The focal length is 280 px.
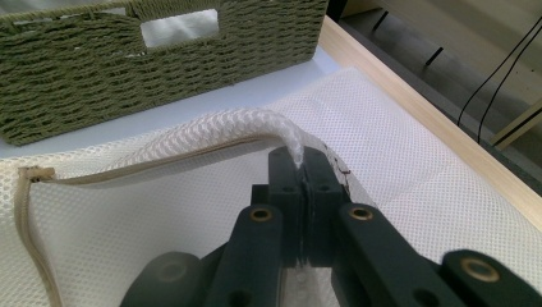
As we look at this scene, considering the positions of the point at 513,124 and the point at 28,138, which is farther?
the point at 513,124

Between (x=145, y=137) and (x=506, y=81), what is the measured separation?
1.45 meters

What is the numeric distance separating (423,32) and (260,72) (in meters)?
1.33

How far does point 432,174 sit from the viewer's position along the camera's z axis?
0.30 metres

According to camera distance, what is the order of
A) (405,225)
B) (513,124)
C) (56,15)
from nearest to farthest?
(56,15), (405,225), (513,124)

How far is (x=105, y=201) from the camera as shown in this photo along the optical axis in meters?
0.24

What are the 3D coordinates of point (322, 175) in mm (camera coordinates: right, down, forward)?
(17, 7, 90)

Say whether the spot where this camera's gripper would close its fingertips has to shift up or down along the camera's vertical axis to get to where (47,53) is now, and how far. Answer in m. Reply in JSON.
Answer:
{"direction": "up", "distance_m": 0.091}

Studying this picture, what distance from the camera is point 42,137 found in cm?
27.7

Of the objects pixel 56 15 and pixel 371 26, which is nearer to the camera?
pixel 56 15

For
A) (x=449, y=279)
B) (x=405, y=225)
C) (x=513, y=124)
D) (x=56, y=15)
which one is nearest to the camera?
(x=449, y=279)

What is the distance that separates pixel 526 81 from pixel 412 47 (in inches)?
27.62

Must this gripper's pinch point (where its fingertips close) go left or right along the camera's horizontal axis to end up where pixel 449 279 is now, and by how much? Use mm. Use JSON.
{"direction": "right", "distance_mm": 27}

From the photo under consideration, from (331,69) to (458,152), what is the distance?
20.4 centimetres

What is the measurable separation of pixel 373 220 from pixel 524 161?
1617 mm

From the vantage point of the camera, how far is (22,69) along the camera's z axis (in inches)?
9.09

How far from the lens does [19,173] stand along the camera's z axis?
0.24m

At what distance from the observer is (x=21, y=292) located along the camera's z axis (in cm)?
20.2

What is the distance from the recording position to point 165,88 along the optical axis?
31.4 centimetres

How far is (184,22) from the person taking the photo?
318 millimetres

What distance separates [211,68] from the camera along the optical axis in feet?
1.08

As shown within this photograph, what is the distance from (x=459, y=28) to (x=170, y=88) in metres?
1.39

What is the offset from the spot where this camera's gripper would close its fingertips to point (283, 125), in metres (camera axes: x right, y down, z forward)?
(-0.003, -0.019, 0.019)

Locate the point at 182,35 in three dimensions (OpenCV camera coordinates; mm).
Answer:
(-98, -131, 308)

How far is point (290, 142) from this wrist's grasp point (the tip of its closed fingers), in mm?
15

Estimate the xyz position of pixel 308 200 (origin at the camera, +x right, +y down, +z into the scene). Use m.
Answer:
(0.011, 0.014, 0.083)

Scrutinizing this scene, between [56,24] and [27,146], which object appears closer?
[56,24]
